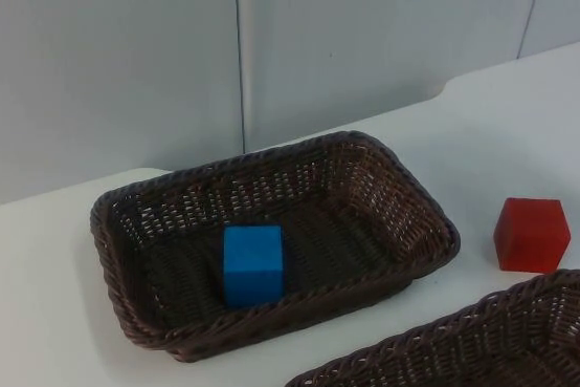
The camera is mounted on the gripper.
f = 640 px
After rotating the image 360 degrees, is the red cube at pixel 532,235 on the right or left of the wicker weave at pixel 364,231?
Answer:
right
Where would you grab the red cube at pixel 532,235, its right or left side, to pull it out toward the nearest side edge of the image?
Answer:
right
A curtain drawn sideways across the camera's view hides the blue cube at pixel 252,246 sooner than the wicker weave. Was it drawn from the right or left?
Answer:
left
